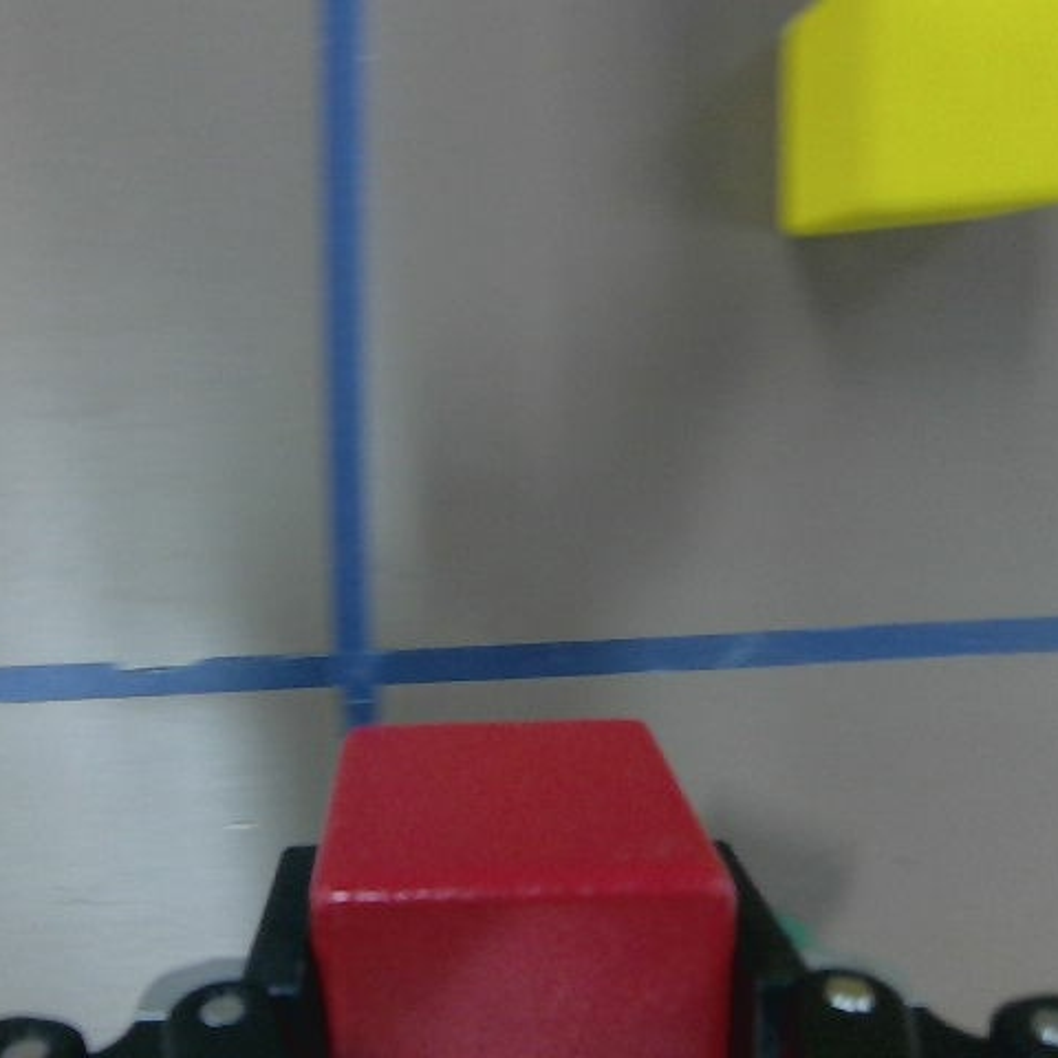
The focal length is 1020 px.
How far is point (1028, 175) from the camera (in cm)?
20.5
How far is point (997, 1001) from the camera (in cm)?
29.8
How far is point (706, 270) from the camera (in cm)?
25.5
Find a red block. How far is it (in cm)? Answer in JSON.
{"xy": [527, 891], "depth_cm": 12.2}
